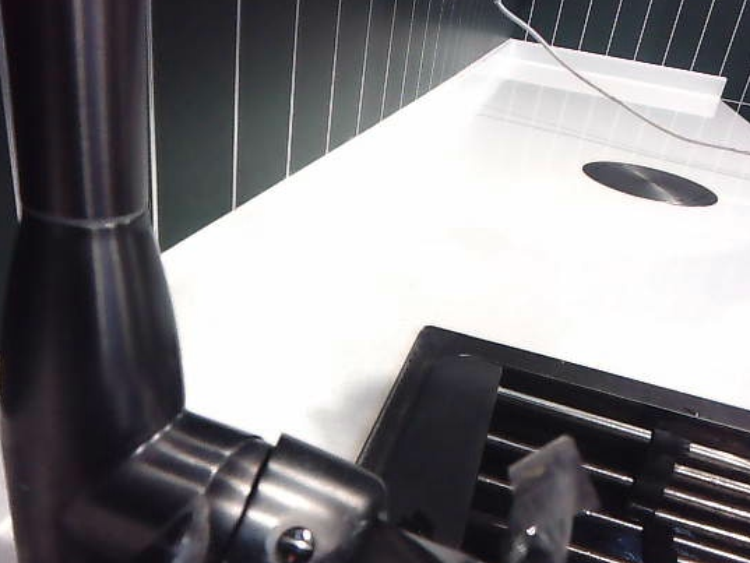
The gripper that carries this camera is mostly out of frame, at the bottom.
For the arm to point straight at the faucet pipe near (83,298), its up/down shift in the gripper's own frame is 0.5in up.
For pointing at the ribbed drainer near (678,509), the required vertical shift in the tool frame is down.
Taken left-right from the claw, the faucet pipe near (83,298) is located 2.3in left.
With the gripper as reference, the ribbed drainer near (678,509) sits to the right.
